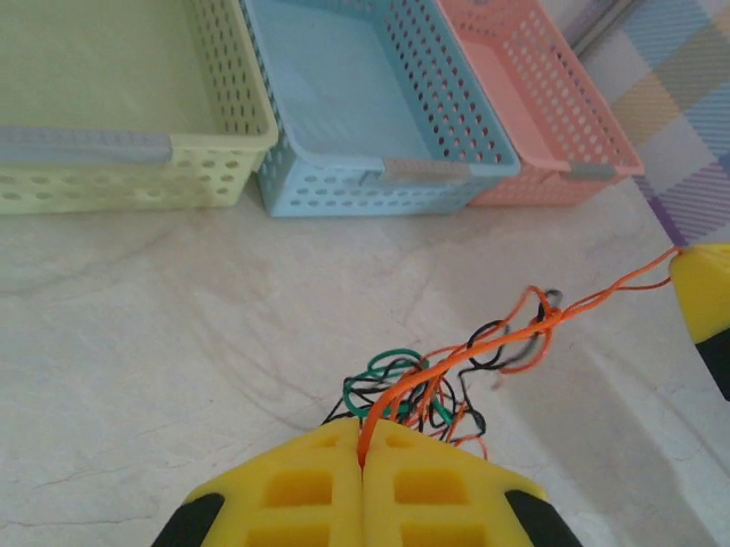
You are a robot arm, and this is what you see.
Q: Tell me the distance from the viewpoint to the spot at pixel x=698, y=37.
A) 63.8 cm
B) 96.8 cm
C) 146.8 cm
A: A
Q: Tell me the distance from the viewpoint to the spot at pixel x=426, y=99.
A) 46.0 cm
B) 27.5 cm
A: A
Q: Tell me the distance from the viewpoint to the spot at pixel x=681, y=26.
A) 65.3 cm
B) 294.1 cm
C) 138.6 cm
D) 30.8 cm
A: A
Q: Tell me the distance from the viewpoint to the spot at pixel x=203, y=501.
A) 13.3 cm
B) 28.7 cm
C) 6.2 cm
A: C
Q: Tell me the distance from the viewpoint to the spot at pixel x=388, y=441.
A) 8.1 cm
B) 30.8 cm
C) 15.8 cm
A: A
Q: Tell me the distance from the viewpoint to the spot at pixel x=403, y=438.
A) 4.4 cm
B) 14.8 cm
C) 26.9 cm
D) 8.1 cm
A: D
